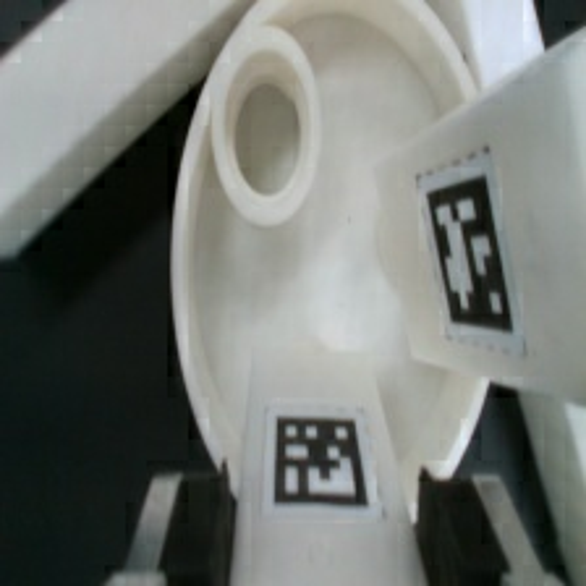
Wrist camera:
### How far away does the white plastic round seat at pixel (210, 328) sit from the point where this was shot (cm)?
14.0

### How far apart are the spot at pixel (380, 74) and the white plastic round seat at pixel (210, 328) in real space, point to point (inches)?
3.0

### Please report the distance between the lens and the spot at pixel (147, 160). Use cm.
14.8

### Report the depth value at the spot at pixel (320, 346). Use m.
0.145

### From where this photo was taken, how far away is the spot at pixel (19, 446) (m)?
0.149

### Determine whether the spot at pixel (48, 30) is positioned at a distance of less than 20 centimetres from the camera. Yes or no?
Yes

